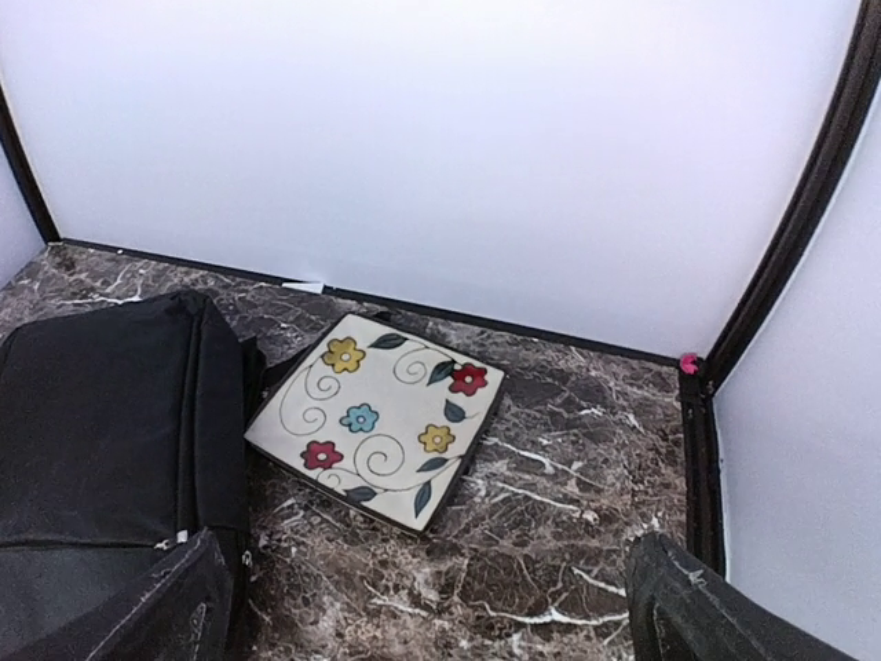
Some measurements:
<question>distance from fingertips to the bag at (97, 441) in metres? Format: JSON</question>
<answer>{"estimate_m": 0.372}</answer>
